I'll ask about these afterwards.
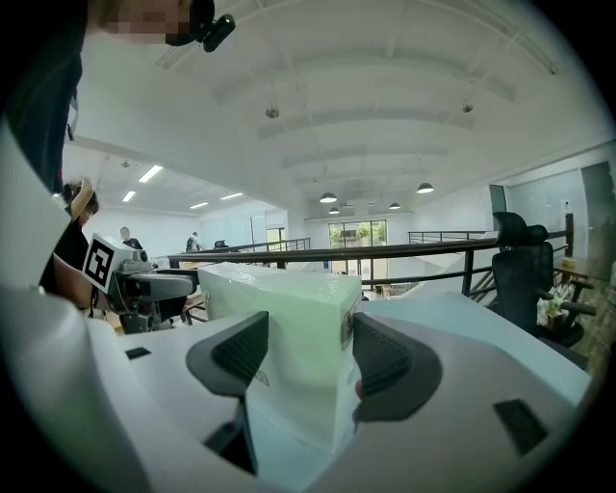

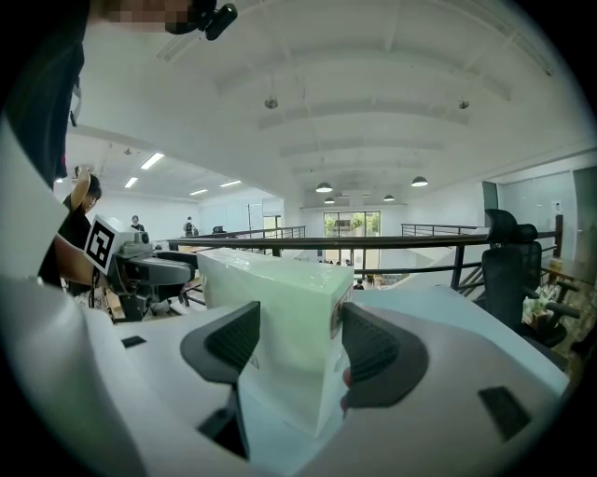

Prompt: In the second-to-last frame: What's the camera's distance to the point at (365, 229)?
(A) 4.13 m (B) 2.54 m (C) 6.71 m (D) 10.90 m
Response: (C)

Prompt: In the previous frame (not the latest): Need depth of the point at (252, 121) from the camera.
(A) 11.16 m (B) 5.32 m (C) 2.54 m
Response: (C)

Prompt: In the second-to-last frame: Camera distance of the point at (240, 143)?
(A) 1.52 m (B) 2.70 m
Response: (B)

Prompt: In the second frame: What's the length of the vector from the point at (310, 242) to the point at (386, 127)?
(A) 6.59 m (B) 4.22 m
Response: (B)

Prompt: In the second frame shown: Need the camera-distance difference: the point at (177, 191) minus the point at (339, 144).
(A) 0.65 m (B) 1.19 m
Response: (B)

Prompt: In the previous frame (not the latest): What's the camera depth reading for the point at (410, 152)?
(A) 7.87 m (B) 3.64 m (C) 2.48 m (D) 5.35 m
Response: (B)

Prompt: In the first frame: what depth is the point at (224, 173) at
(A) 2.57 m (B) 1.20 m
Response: (A)

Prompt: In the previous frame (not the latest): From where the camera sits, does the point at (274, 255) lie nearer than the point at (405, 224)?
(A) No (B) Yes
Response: (B)

